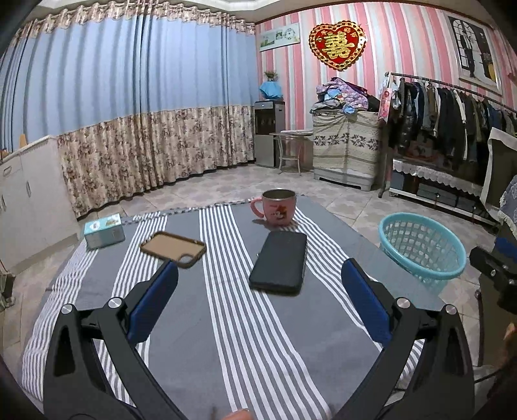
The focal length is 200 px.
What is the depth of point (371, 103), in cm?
175.9
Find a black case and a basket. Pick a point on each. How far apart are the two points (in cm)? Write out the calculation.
Black case: at (279, 268), depth ≈ 30.5 cm
Basket: at (415, 241), depth ≈ 43.4 cm
Gap in the image plane ≈ 41.6 cm
Depth gap = 43.4 - 30.5 = 12.9 cm
Total distance = √(gap in the image plane² + depth gap²) = √(41.6² + 12.9²) = 43.6 cm
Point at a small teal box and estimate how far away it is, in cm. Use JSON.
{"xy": [106, 231], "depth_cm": 37.1}
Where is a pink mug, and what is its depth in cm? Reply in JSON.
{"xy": [279, 203], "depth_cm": 42.8}
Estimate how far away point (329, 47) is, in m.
1.967
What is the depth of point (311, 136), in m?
2.478
